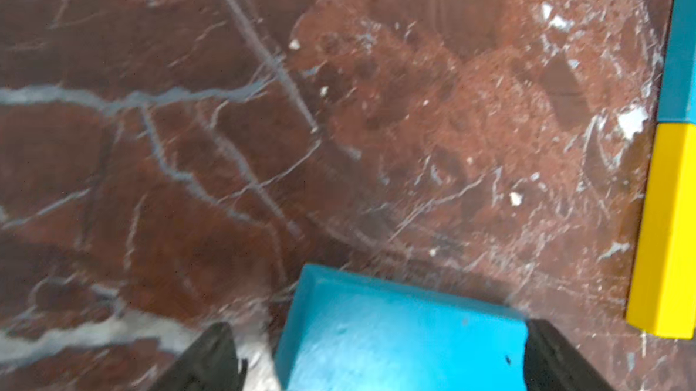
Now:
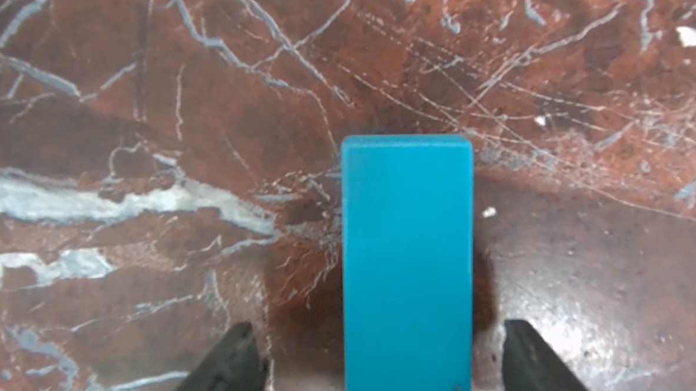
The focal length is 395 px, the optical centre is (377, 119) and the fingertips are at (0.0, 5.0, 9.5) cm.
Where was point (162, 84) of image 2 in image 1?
[117, 212]
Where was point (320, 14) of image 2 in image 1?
[286, 160]
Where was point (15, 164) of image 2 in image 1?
out of view
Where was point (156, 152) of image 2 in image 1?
[96, 283]
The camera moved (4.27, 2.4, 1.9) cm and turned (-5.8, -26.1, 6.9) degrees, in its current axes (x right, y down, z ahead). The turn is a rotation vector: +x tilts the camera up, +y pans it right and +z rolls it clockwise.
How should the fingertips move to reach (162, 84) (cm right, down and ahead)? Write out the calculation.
Same point in image 1: (117, 212)
Lens distortion: small
Without the rotation = (117, 212) rotated by (5.8, 26.1, -6.9) degrees = (337, 175)
Parallax in x = 337 − 162 = 175 px
Pixels from centre = 337 − 377 = -40 px
Depth = (focal length × move right − pixels from centre × move ahead) / parallax = (395 × 4.27 − (-40) × 1.9) / 175 = (1686.65 − (-76)) / 175 = 1762.65 / 175 = 10.1 cm
Right of the camera = (x − centre x) × depth / focal length = (162 − 377) × 10.1 / 395 = -5.5 cm
Down from the camera = (y − centre y) × depth / focal length = (84 − 119) × 10.1 / 395 = -0.9 cm
Offset = (right, down, depth) − fingertips = (-5.5, -0.9, 10.1) − (0.0, 5.0, 9.5) = (-5.5, -5.9, 0.6) cm
Between the fingers? no
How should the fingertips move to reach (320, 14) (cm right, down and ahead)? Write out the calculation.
Same point in image 1: (286, 160)
Lens distortion: small
Without the rotation = (286, 160) rotated by (5.8, 26.1, -6.9) degrees = (472, 119)
Parallax in x = 472 − 320 = 152 px
Pixels from centre = 472 − 377 = 95 px
Depth = (focal length × move right − pixels from centre × move ahead) / parallax = (395 × 4.27 − 95 × 1.9) / 152 = (1686.65 − 180.5) / 152 = 1506.15 / 152 = 9.9 cm
Right of the camera = (x − centre x) × depth / focal length = (320 − 377) × 9.9 / 395 = -1.4 cm
Down from the camera = (y − centre y) × depth / focal length = (14 − 119) × 9.9 / 395 = -2.6 cm
Offset = (right, down, depth) − fingertips = (-1.4, -2.6, 9.9) − (0.0, 5.0, 9.5) = (-1.4, -7.6, 0.4) cm
Between the fingers? no
